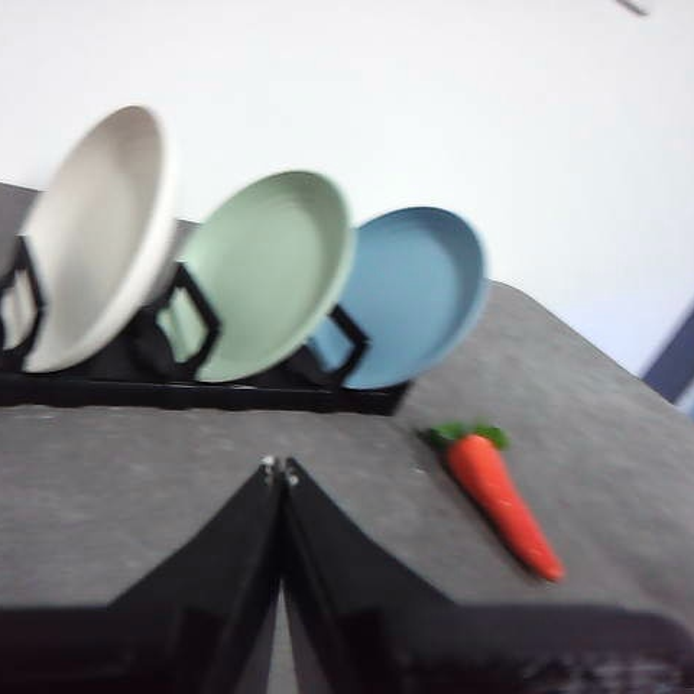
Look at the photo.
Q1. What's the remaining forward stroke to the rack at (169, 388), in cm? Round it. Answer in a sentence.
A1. For the fingertips to be even with the rack, the arm must advance 35 cm.

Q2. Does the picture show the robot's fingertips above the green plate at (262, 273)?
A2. No.

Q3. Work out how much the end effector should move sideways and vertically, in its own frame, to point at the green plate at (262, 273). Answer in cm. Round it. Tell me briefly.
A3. Shift 1 cm to the left and 7 cm down.

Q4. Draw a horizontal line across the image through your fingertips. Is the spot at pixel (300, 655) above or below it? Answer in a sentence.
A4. In the image, the spot at pixel (300, 655) is below the fingertips.

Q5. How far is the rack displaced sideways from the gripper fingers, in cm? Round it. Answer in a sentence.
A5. The lateral shift required before the jaws line up with the rack is 8 cm to the left.

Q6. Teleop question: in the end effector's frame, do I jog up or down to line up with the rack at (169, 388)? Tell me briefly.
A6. Move down.

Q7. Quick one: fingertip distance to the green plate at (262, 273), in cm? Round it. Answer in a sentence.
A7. Right now, the green plate is 44 cm from the gripper tips.

